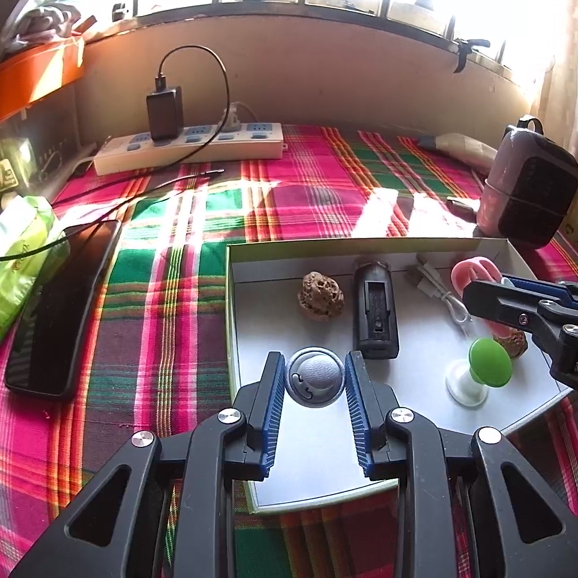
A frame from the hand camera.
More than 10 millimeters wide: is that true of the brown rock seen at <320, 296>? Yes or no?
Yes.
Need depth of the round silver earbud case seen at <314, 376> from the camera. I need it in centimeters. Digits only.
9.8
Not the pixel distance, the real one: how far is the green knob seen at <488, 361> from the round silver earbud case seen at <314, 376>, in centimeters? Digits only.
11.1
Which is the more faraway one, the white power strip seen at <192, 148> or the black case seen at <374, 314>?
white power strip
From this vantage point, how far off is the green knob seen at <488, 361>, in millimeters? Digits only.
142
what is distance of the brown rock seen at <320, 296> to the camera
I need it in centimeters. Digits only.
16.4
